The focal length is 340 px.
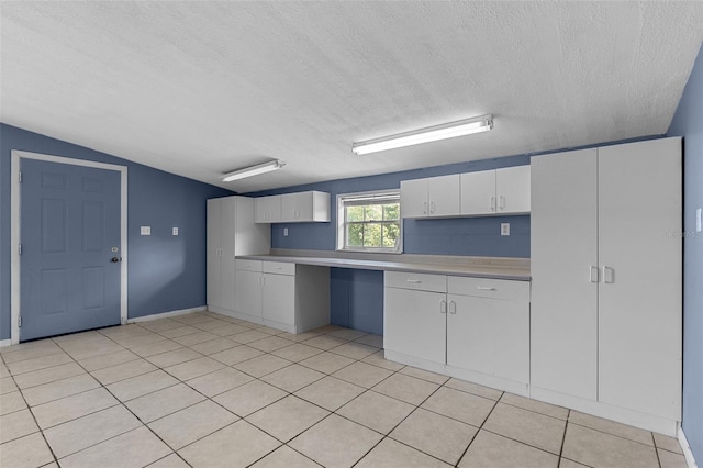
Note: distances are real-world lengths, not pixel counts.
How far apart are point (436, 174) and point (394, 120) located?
127cm

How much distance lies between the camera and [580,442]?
215 cm

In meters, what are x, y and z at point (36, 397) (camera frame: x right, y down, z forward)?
(-2.54, 1.32, 2.75)

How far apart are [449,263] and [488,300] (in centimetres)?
99

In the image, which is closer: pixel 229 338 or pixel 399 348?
pixel 399 348

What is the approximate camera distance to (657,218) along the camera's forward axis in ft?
7.39

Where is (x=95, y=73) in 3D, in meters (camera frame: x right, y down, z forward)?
(-2.03, -1.28, 2.70)

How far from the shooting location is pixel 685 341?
6.91 ft

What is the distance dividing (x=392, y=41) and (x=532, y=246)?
1855mm

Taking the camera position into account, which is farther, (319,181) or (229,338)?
(319,181)

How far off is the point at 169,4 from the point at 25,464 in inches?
107

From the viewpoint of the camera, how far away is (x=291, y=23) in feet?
6.30

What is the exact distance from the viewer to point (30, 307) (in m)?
4.22

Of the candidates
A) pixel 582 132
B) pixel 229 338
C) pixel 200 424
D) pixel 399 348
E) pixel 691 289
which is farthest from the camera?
pixel 229 338

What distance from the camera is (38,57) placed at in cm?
258

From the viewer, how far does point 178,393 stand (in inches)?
110

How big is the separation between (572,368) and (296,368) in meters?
2.34

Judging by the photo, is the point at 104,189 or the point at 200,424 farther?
the point at 104,189

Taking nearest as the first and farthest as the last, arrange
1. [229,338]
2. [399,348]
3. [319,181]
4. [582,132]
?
1. [582,132]
2. [399,348]
3. [229,338]
4. [319,181]

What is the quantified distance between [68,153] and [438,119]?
15.6 ft

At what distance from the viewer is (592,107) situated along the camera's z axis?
243 cm

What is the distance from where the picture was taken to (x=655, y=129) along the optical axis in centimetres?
270

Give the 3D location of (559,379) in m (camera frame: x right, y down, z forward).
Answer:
(1.57, 1.10, 2.57)
